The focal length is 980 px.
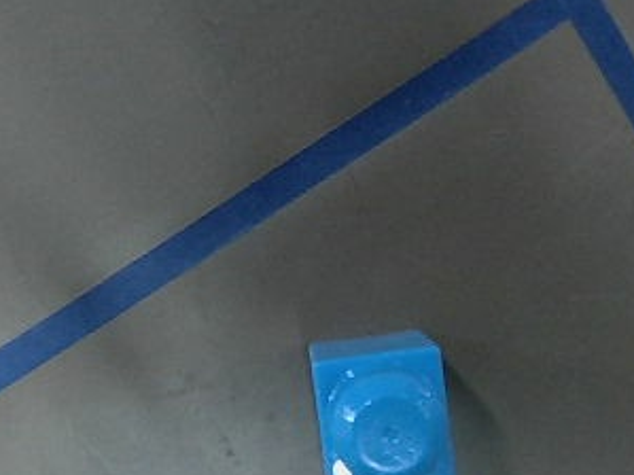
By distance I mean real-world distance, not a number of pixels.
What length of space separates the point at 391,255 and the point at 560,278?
1.85 inches

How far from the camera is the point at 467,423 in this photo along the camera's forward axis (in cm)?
26.9

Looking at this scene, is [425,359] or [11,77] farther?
[11,77]

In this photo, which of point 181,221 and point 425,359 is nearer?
point 425,359

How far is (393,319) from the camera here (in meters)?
0.27

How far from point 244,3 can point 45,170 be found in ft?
0.23

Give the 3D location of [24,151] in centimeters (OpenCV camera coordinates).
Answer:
(-7.8, -2.3, 26.7)

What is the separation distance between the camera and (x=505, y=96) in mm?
268

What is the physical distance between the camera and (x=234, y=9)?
26.7cm

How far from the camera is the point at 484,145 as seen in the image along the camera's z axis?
0.881ft

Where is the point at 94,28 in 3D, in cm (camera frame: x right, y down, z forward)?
(-5.9, -5.5, 26.7)

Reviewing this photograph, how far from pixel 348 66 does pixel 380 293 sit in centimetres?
6.1

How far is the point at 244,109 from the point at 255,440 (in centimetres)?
9.0

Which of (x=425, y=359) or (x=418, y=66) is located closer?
(x=425, y=359)

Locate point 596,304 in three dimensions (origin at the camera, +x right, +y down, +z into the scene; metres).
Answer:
(0.077, 0.018, 0.269)

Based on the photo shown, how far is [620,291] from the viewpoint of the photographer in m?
0.27

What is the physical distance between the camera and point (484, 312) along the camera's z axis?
26.9 centimetres

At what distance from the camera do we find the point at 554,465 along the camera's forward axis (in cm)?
27.0

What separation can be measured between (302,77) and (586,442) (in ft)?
0.42

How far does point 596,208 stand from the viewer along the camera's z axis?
0.27 metres

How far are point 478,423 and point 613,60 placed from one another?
104 mm
